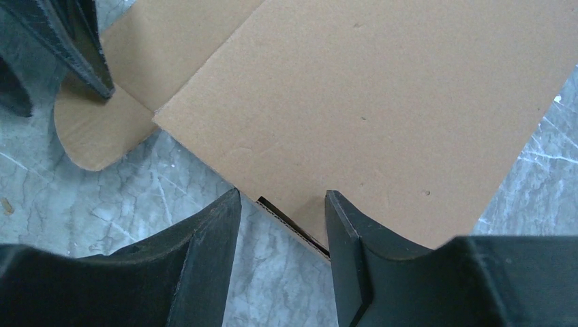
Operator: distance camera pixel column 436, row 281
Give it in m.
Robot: 0.041 m
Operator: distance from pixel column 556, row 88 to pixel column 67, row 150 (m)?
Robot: 0.295 m
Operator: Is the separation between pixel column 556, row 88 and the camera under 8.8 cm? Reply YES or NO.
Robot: NO
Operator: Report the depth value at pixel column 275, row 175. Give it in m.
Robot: 0.145 m
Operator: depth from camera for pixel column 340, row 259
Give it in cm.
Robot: 9.9 cm
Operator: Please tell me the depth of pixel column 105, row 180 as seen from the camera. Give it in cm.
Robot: 17.8 cm
